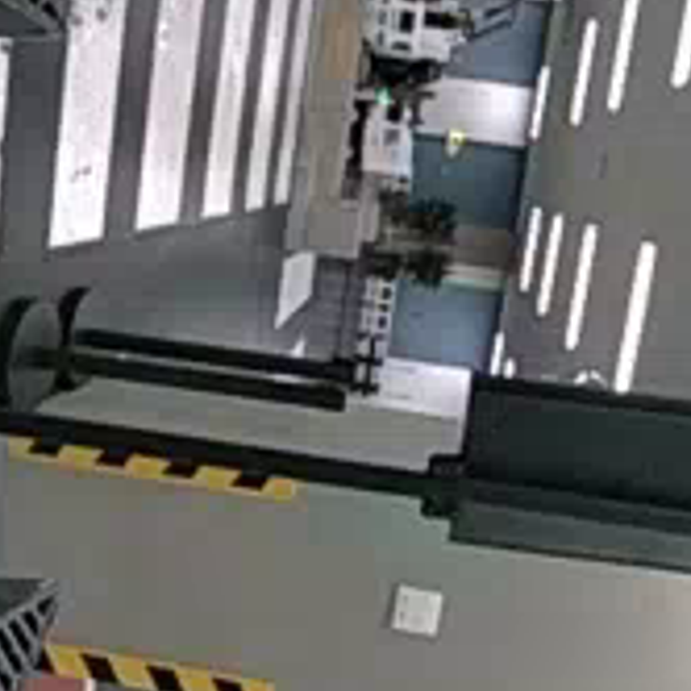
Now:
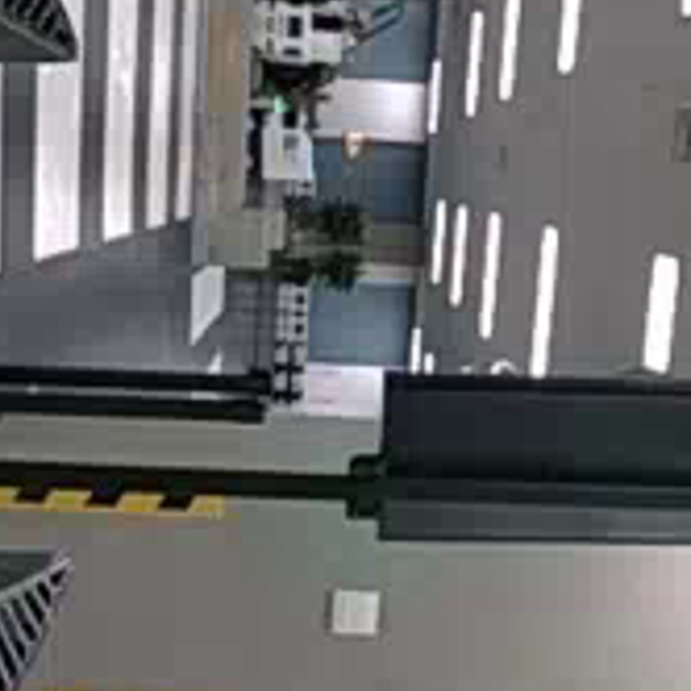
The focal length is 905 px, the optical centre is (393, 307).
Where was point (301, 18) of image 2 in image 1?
[414, 14]
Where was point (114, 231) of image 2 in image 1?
[213, 209]
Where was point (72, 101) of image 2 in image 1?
[185, 81]
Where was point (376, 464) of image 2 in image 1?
[456, 464]
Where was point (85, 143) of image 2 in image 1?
[194, 121]
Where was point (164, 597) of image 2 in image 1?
[230, 573]
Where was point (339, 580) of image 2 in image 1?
[404, 577]
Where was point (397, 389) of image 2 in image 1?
[482, 391]
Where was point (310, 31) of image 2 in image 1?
[421, 27]
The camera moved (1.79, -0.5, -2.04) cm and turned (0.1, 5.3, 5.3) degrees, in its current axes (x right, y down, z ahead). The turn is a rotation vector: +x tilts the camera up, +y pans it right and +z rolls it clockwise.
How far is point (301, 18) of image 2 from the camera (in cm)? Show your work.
Match in image 1: (414, 14)
Lens distortion: small
Corrected for the turn = (414, 14) rotated by (-0.1, -5.3, -5.3) degrees = (303, 18)
Shift in x = 303 - 301 = 2 px, too small to triangulate
Depth ≈ 826.6 cm
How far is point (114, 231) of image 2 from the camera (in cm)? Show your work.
Match in image 1: (213, 209)
Lens distortion: small
Corrected for the turn = (213, 209) rotated by (-0.1, -5.3, -5.3) degrees = (116, 230)
Shift in x = 116 - 114 = 2 px, too small to triangulate
Depth ≈ 406.7 cm
